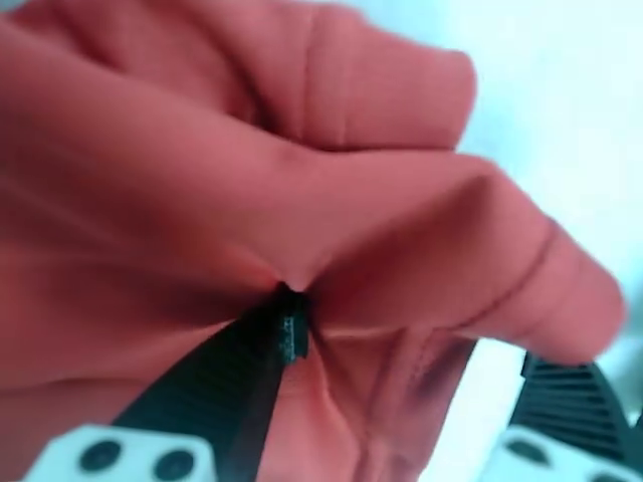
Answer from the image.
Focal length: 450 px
the spot at column 264, row 351 distance from viewpoint: 10 cm
camera proximity the spot at column 556, row 404 vs the spot at column 502, row 381: the spot at column 556, row 404
the spot at column 573, row 363 distance to camera: 10 cm
camera-to-spot at column 485, row 116 distance: 8 cm
the spot at column 383, row 229 depth: 10 cm
range the spot at column 573, row 363 to the spot at column 383, row 229: 5 cm
